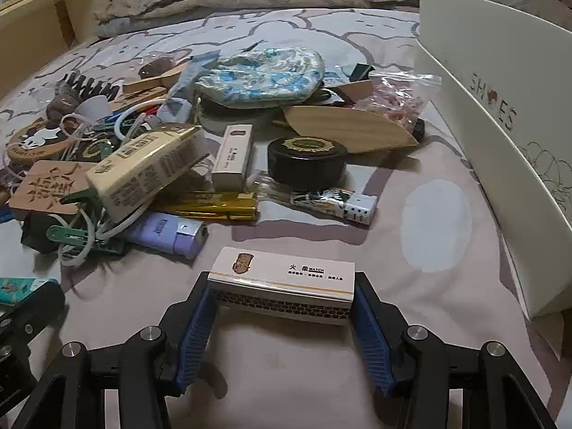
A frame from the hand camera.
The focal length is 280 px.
Splitting the picture with one vertical line so the purple lighter at pixel <169, 233> and the white matchbox at pixel <283, 284> land on different sides, which side gets the purple lighter at pixel <169, 233>: right or left?
=> Left
If we want the white matchbox at pixel <283, 284> and the tissue pack at pixel <148, 171> less likely to touch, which way should the tissue pack at pixel <148, 171> be nudged sideways in the picture, left or right?
=> Left
If the white matchbox at pixel <283, 284> and the tissue pack at pixel <148, 171> were lined up directly in front of the lens without changing how far each is from it, which would stay fully visible, the tissue pack at pixel <148, 171> or the white matchbox at pixel <283, 284>?
=> The white matchbox
First claim: the white matchbox at pixel <283, 284> is closer to the camera than the tissue pack at pixel <148, 171>. Second claim: the tissue pack at pixel <148, 171> is closer to the camera than the white matchbox at pixel <283, 284>. Which should be rejected, the first claim or the second claim?
=> The second claim
Would tapping the tissue pack at pixel <148, 171> from the left move it closer to the middle of the image?
=> Yes
